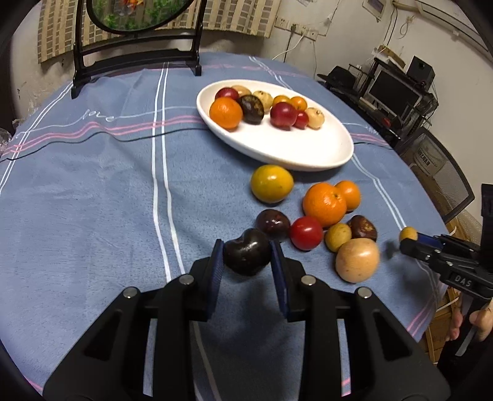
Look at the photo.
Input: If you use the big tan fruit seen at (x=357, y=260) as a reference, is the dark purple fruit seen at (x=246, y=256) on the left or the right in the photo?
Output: Left.
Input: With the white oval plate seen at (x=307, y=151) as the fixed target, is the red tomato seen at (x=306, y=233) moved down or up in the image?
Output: Up.
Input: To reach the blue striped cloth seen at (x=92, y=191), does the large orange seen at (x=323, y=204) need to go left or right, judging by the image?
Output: Left.
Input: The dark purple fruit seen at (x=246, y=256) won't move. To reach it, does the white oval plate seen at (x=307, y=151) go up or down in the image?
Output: Down.
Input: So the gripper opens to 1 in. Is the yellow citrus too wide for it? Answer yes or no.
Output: Yes.
